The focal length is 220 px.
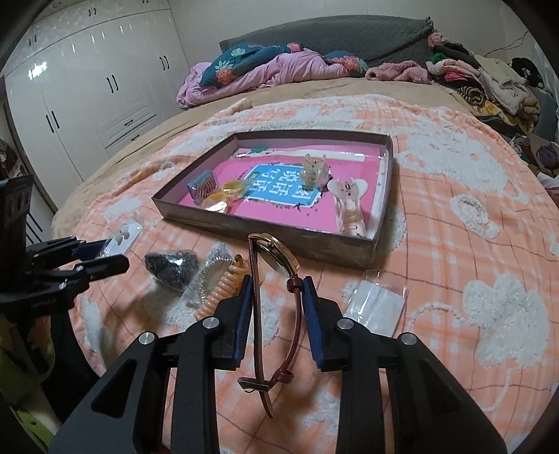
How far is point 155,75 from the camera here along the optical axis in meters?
1.779

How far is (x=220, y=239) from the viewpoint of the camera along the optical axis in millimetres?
239

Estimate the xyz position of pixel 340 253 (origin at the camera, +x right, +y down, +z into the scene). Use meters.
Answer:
(0.052, 0.020, 0.170)

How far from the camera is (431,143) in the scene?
31.5cm

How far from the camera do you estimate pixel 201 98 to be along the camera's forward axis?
4.459 feet

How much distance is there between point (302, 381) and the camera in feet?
0.405

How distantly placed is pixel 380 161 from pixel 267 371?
307 millimetres

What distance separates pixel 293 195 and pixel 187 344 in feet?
0.742

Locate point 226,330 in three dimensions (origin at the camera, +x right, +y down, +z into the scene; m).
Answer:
(-0.020, 0.040, 0.076)

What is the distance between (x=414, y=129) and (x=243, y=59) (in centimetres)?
140.6

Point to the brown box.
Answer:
(266,227)

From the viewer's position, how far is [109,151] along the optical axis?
1627 mm

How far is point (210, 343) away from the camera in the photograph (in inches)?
2.71

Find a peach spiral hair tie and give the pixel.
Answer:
(220,290)

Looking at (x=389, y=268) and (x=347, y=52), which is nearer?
(x=389, y=268)

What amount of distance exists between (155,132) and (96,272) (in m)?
1.293

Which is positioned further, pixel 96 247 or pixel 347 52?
pixel 347 52

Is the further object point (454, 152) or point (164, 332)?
point (454, 152)

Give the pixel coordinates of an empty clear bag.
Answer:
[377,304]

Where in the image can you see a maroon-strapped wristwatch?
[273, 265]

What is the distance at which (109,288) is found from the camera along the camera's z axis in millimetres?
228
